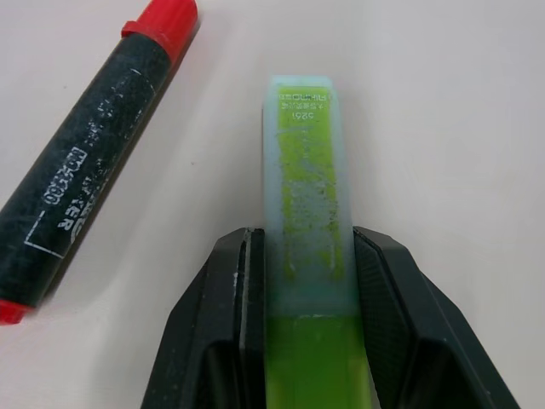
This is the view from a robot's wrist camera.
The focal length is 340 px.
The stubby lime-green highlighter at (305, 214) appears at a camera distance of 8.8 centimetres.
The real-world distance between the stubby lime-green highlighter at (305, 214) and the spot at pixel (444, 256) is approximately 4.8 centimetres.
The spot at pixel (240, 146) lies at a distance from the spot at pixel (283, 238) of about 4.2 centimetres.
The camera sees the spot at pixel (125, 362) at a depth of 8.6 centimetres.
